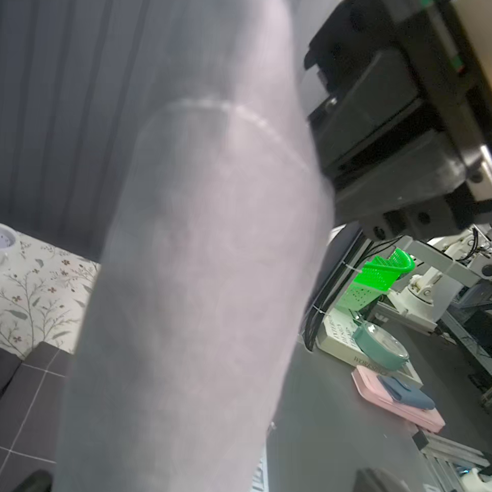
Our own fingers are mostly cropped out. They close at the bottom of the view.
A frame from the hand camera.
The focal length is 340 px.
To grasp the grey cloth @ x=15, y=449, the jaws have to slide left.
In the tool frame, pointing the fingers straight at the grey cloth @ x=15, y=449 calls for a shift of 0.20 meters left and 0.22 meters down.
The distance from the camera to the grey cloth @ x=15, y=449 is 0.36 meters.
